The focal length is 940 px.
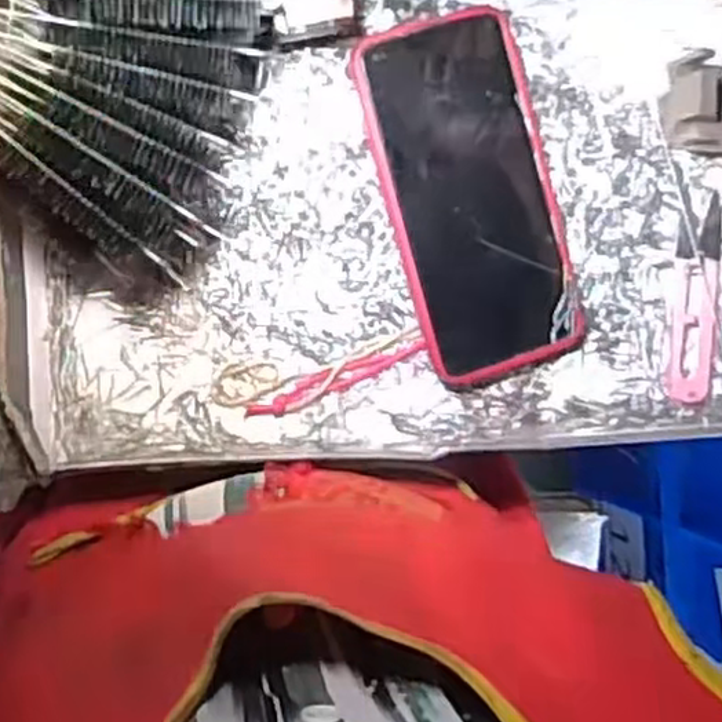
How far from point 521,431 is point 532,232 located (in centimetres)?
9.7

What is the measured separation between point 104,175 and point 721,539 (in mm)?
743

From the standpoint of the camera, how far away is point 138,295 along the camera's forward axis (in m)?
0.422

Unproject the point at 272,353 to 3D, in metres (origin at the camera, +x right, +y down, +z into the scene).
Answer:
(-0.041, -0.004, 0.436)

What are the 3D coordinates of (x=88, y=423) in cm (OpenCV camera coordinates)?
(-12.4, 2.8, 42.3)

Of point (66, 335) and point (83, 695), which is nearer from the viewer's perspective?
point (83, 695)

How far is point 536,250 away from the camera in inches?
17.33

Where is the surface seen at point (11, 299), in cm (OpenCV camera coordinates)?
(-15.0, -2.6, 39.5)

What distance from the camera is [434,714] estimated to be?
0.982 feet

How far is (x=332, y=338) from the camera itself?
44.1 cm

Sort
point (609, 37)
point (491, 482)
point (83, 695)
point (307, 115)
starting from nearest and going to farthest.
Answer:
point (83, 695), point (307, 115), point (609, 37), point (491, 482)

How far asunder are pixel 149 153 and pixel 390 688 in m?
0.203

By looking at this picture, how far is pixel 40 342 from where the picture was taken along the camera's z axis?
0.412 meters

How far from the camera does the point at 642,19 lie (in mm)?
463

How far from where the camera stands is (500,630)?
314 mm

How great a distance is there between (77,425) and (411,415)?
0.510 ft

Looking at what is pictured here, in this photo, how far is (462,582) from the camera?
0.341 meters

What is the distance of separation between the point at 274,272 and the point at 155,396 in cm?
7.9

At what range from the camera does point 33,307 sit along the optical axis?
0.409m

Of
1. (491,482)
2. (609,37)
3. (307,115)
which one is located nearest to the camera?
(307,115)

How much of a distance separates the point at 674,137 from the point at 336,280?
177 mm
